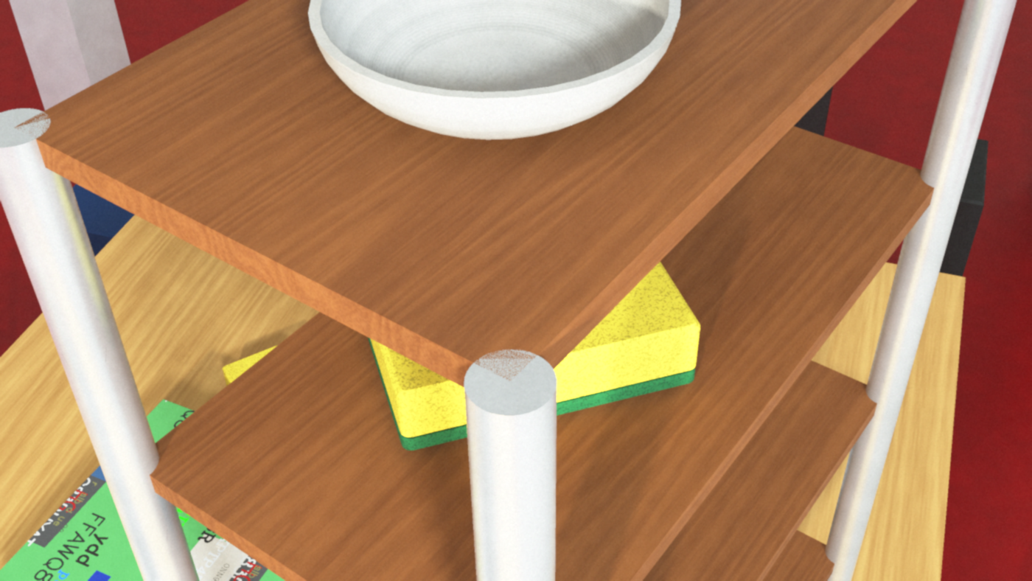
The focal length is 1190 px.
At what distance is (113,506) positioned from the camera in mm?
864

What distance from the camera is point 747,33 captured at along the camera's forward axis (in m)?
0.36

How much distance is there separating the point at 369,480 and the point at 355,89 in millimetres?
159

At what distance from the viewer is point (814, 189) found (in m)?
0.53

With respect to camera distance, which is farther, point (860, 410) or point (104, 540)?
point (104, 540)

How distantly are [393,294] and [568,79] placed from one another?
0.10 metres

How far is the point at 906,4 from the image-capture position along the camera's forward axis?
382 millimetres

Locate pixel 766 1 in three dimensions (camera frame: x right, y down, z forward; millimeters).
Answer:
(79, -90, 372)

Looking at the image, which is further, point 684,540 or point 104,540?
point 104,540

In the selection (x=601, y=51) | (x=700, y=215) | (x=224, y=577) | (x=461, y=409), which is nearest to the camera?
(x=700, y=215)

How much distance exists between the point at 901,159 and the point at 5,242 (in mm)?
2137

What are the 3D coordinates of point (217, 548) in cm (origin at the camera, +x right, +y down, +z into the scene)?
(-21.0, 18.2, 83.4)

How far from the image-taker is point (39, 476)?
96.9cm

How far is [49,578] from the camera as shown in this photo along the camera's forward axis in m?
0.82

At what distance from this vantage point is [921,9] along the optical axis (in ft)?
11.42

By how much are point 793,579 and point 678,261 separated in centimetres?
29.6

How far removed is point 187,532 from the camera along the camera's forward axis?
33.29 inches

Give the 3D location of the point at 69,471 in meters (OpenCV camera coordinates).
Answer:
(-0.366, 0.148, 0.972)

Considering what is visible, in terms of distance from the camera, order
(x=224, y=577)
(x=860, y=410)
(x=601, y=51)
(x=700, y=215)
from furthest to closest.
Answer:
(x=224, y=577)
(x=860, y=410)
(x=601, y=51)
(x=700, y=215)

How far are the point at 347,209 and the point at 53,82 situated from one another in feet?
9.31

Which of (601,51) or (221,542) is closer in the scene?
(601,51)

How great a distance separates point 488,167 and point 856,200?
0.27 meters

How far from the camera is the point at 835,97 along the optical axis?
10.257 feet
